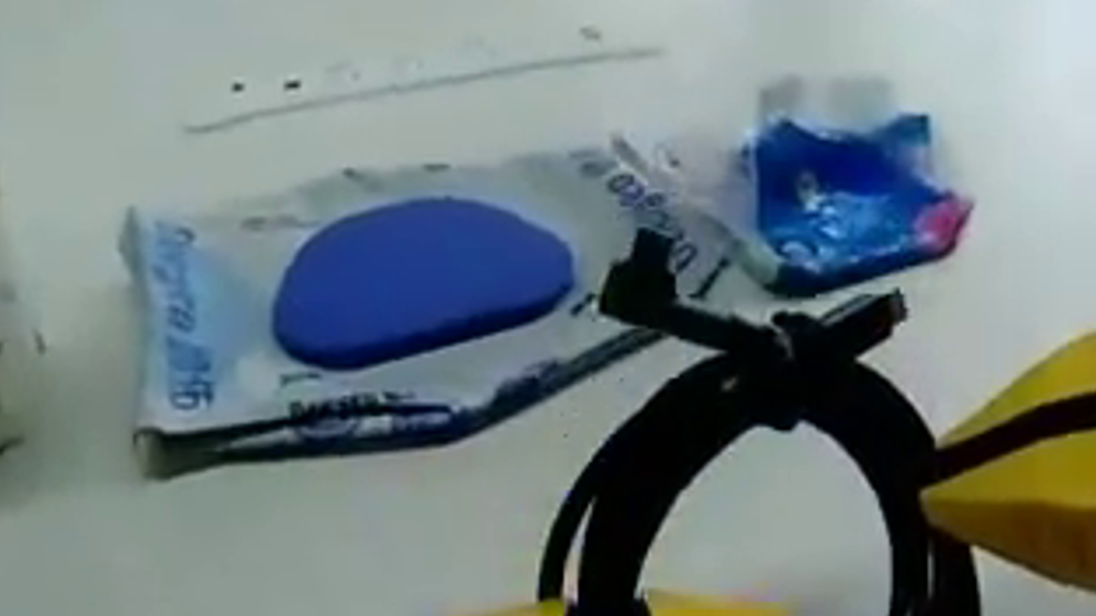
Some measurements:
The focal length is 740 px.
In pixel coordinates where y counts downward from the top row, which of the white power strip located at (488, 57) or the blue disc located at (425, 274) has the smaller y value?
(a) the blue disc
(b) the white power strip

(b) the white power strip

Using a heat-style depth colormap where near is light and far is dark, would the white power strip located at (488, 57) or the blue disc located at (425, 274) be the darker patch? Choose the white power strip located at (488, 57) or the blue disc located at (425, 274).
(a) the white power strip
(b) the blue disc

(a) the white power strip

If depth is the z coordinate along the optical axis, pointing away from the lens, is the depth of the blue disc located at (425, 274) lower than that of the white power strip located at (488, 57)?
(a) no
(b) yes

(b) yes

